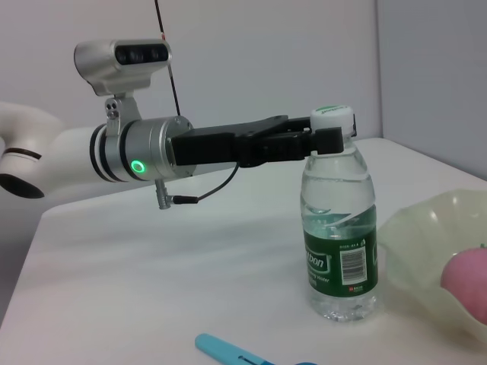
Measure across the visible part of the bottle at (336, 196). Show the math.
Real span ≈ 17.8 cm
Edges: (331, 106), (345, 320)
Apparent span = √((345 − 331)² + (320 − 106)²) = 214 px
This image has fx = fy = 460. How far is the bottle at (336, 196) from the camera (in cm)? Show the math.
Distance = focal length × real span / apparent span = 460 × 17.8 / 214 = 38.3 cm
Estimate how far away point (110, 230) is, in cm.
62.3
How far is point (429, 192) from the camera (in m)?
0.61
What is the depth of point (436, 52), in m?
0.66
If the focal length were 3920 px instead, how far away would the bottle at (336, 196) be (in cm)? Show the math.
Distance = focal length × real span / apparent span = 3920 × 17.8 / 214 = 326.1 cm
